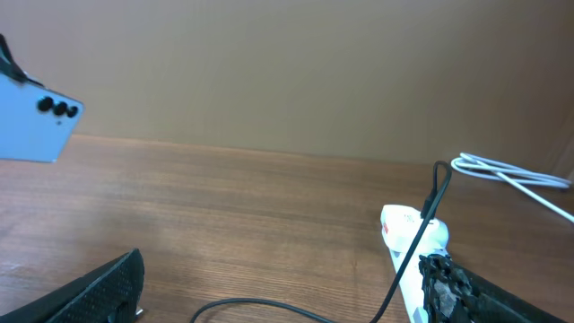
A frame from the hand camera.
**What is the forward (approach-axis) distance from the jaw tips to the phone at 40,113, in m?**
0.177 m.

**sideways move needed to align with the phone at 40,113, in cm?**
Left 21.7 cm.

